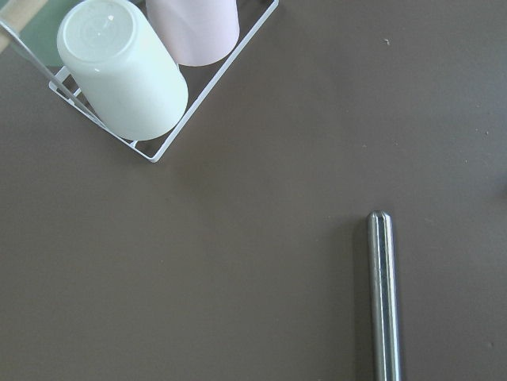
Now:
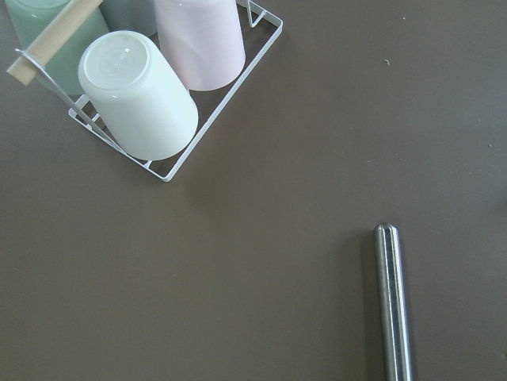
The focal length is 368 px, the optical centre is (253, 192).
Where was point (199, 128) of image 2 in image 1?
[188, 106]
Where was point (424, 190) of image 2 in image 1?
[419, 178]
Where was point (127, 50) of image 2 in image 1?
[111, 18]
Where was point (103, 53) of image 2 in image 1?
[84, 21]
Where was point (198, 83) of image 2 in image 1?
[188, 58]
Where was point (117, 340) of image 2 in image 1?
[101, 326]
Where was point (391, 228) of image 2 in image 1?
[385, 216]
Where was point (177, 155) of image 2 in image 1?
[165, 136]
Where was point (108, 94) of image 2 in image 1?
[90, 66]
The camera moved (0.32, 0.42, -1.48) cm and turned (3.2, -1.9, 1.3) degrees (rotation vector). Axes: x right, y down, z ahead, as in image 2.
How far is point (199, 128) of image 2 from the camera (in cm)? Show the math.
In image 1: (188, 106)
Lens distortion: small
Corrected for the turn = (188, 106) rotated by (-3.2, 1.9, -1.3) degrees = (200, 129)
Shift in x = 200 - 199 = 1 px, too small to triangulate
Depth by eye ≈ 40.7 cm
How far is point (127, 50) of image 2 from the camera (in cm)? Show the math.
In image 1: (111, 18)
Lens distortion: small
Corrected for the turn = (111, 18) rotated by (-3.2, 1.9, -1.3) degrees = (125, 47)
Shift in y = 47 - 50 = -3 px, too small to triangulate
Depth by eye ≈ 25.1 cm
